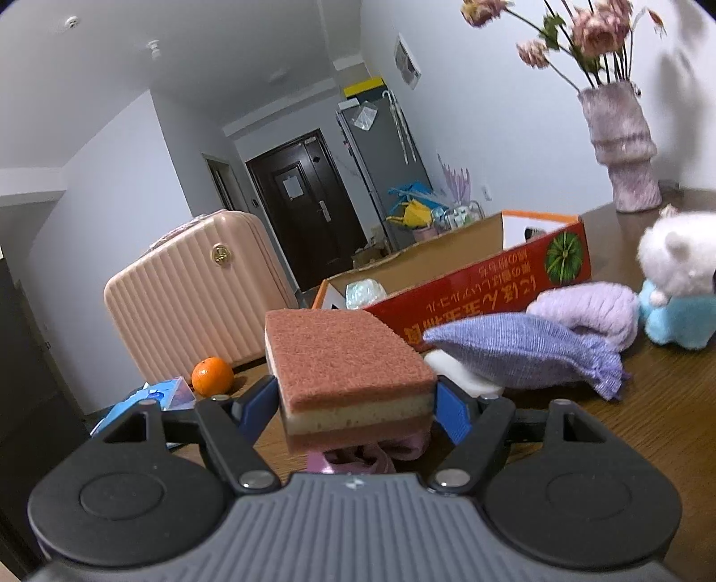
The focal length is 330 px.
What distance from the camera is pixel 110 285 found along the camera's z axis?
1.481 feet

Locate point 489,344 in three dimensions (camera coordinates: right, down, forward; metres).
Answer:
(0.071, 0.024, 0.168)

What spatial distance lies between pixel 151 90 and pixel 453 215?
2.807 meters

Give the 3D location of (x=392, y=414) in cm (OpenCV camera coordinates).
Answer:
(1.5, 4.7, 13.2)

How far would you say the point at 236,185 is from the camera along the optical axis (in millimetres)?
3820

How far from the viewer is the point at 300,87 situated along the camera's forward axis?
12.399 ft

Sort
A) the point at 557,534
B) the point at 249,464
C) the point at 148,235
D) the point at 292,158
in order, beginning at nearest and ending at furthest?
the point at 557,534 → the point at 249,464 → the point at 148,235 → the point at 292,158

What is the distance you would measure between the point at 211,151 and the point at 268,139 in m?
1.218

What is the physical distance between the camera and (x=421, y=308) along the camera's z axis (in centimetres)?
32.4

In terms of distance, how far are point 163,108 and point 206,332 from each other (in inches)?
118.62

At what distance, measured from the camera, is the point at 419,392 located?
0.134m

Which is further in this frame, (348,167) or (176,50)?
(348,167)

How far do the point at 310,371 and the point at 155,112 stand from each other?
3.151 metres

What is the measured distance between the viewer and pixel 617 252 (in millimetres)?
342

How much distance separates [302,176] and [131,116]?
2653 mm

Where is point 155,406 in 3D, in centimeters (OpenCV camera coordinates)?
(-6.2, 3.3, 8.6)

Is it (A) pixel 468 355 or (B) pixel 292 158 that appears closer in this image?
(A) pixel 468 355

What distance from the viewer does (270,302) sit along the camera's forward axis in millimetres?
479

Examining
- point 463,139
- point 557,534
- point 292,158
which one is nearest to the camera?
point 557,534

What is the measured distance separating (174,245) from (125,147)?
2854 millimetres

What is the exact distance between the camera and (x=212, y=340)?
1.585 ft

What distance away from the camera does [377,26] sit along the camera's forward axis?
198.3cm
